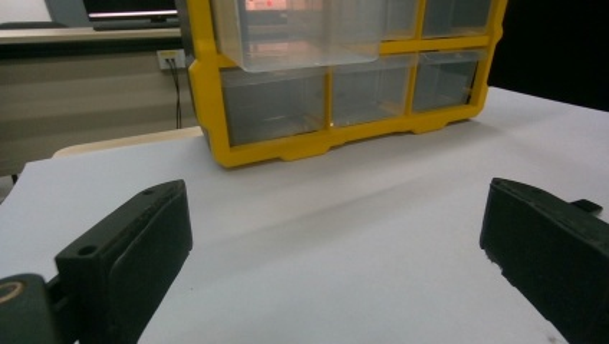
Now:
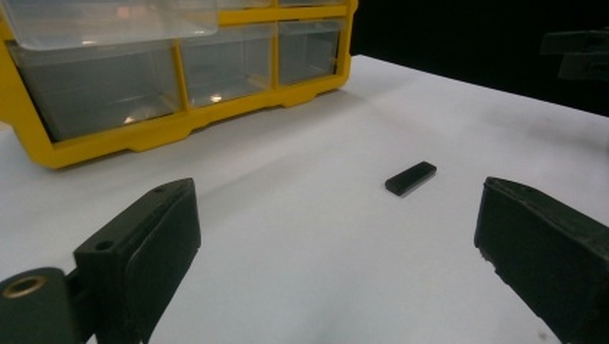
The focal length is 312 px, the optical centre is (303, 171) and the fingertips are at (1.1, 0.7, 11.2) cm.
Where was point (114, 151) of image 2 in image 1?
[268, 158]
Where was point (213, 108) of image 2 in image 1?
[351, 128]
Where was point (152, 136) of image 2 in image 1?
[299, 149]
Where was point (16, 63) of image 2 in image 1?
[222, 84]
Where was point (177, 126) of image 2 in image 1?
[319, 142]
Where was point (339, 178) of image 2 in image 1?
[476, 205]
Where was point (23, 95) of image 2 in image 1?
[221, 108]
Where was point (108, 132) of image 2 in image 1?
[267, 142]
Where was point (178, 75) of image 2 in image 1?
[327, 98]
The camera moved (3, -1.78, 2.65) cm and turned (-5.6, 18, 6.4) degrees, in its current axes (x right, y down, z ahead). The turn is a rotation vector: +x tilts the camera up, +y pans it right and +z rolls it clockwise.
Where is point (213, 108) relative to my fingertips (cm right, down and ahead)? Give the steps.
Match in image 1: (351, 128)
Lens distortion: small
Corrected for the turn = (351, 128) rotated by (5.6, -18, -6.4) degrees = (245, 96)
Disparity in x = 245 − 213 = 32 px
Pixels from centre = 245 − 303 = -58 px
Depth = (focal length × move right − pixels from centre × move ahead) / disparity = (312 × 3 − (-58) × 2.65) / 32 = (936 − (-153.7)) / 32 = 1089.7 / 32 = 34.1 cm
Right of the camera = (x − centre x) × depth / focal length = (213 − 303) × 34.1 / 312 = -9.8 cm
Down from the camera = (y − centre y) × depth / focal length = (108 − 171) × 34.1 / 312 = -6.9 cm
From the fingertips = (right, down, depth) − fingertips = (-9.8, -6.9, 34.1) − (1.1, 0.7, 11.2) = (-10.9, -7.6, 22.9) cm
Would closing now pinch that exact spot? no
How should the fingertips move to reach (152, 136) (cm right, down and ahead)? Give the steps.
Match in image 1: (299, 149)
Lens distortion: small
Corrected for the turn = (299, 149) rotated by (5.6, -18, -6.4) degrees = (192, 122)
Disparity in x = 192 − 152 = 40 px
Pixels from centre = 192 − 303 = -111 px
Depth = (focal length × move right − pixels from centre × move ahead) / disparity = (312 × 3 − (-111) × 2.65) / 40 = (936 − (-294.15)) / 40 = 1230.15 / 40 = 30.8 cm
Right of the camera = (x − centre x) × depth / focal length = (152 − 303) × 30.8 / 312 = -14.9 cm
Down from the camera = (y − centre y) × depth / focal length = (136 − 171) × 30.8 / 312 = -3.5 cm
From the fingertips = (right, down, depth) − fingertips = (-14.9, -3.5, 30.8) − (1.1, 0.7, 11.2) = (-16.0, -4.2, 19.6) cm
Would closing now pinch that exact spot? no
